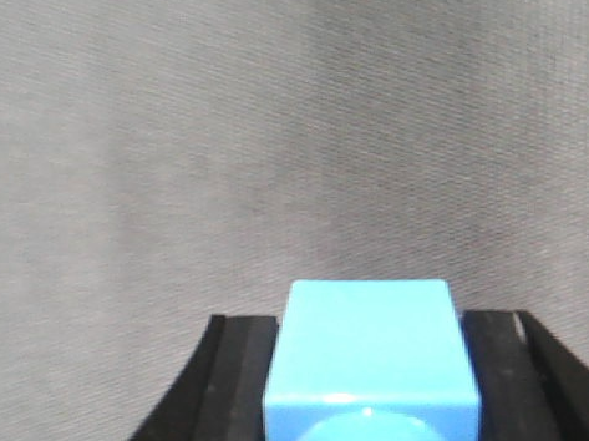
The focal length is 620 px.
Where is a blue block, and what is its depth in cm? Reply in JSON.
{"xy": [371, 403], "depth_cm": 8.1}
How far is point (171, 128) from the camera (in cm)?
19.3
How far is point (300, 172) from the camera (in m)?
0.193
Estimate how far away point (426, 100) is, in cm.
18.6
